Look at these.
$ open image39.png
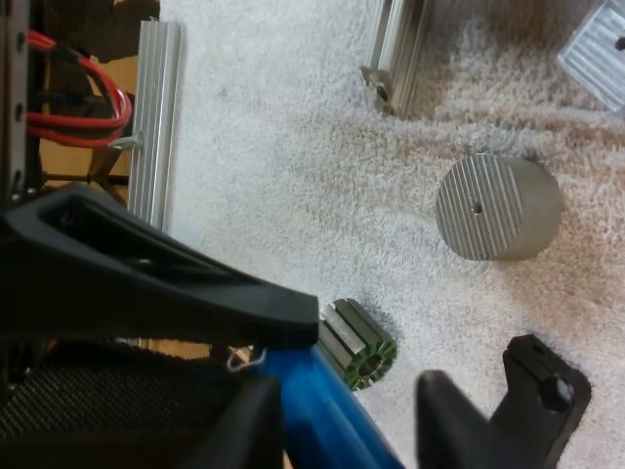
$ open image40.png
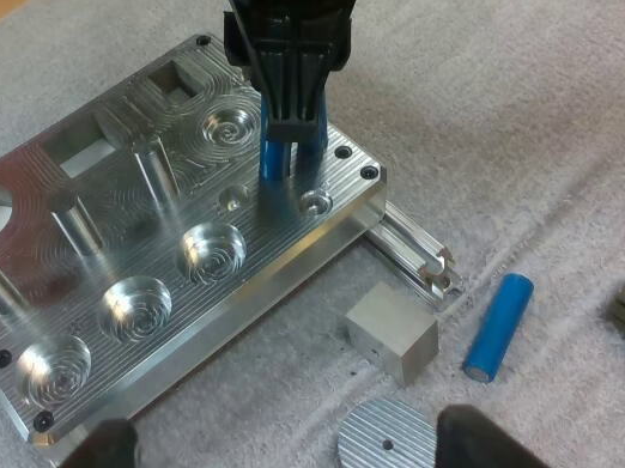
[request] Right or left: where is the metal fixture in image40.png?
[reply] left
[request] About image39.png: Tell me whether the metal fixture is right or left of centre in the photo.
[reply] right
